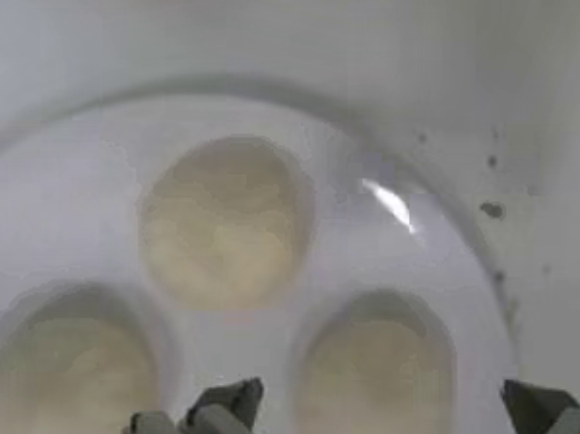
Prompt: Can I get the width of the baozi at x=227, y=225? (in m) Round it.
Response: Roughly 0.09 metres.

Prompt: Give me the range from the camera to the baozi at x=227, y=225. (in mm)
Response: Roughly 326 millimetres from the viewpoint.

